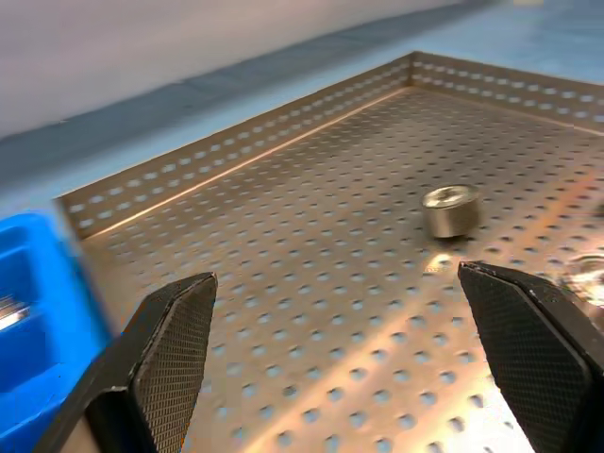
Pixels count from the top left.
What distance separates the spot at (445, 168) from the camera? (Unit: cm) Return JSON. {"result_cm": 32.3}
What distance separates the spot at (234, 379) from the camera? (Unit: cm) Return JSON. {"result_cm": 19.5}
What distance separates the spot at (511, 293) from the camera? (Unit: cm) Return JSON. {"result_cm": 8.1}
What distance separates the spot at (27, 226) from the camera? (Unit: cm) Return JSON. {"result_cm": 22.7}
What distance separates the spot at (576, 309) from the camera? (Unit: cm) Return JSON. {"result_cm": 7.0}
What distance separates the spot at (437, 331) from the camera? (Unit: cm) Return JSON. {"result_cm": 20.3}
